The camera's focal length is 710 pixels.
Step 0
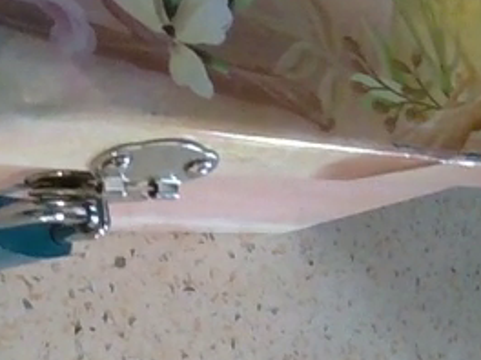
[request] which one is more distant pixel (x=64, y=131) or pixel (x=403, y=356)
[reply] pixel (x=403, y=356)
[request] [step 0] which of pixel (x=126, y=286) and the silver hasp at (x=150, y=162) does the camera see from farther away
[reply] pixel (x=126, y=286)
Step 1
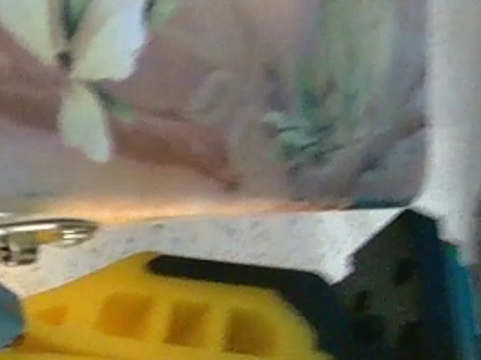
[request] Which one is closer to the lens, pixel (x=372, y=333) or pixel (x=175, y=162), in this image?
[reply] pixel (x=175, y=162)
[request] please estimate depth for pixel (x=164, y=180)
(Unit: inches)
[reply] 3.5 inches
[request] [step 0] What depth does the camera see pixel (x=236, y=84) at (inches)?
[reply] 4.6 inches
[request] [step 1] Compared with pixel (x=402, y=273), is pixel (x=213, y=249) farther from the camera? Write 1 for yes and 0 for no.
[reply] 1
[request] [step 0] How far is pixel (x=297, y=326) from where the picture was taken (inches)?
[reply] 9.2 inches
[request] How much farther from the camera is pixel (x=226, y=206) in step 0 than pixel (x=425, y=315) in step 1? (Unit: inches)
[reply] 1.2 inches
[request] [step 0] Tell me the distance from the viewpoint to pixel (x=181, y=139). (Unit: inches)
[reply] 4.3 inches
